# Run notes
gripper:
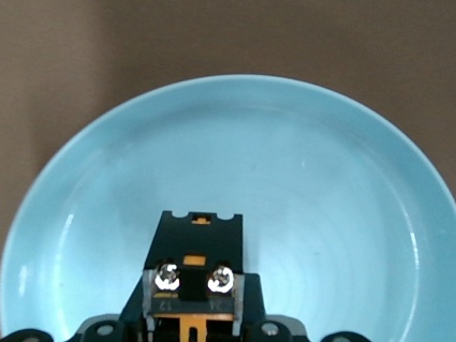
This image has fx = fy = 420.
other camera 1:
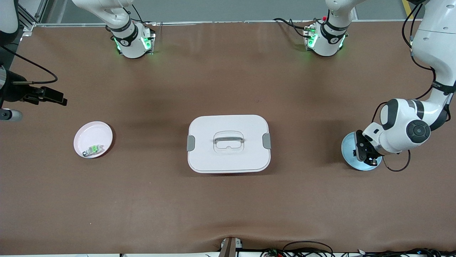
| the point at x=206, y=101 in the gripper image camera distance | 6.2 inches |
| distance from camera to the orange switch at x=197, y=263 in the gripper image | 4.8 inches |
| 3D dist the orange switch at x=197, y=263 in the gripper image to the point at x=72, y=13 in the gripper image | 4.2 inches |
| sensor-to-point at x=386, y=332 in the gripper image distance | 7.2 inches |
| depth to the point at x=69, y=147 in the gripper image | 5.9 inches |
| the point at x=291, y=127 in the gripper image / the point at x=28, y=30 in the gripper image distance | 4.3 inches |
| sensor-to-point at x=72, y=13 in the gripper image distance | 6.2 inches |
